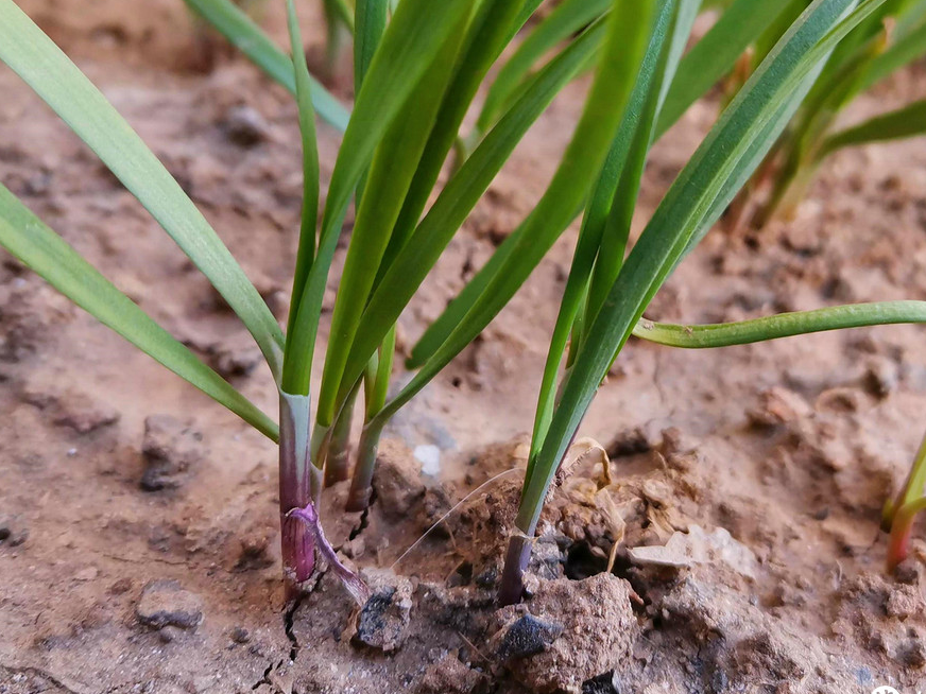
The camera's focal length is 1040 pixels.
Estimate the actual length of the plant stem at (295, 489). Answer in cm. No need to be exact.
Estimated 3 centimeters.
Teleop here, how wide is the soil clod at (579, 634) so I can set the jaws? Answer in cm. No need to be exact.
I'd put it at 2 centimeters.
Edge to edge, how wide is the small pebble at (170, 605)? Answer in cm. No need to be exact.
Something like 1 centimeter.
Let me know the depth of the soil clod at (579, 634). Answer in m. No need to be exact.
It's about 0.16 meters away.
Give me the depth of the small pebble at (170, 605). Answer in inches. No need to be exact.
It's 6 inches away.
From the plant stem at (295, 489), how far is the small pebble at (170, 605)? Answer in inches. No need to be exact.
roughly 1 inch
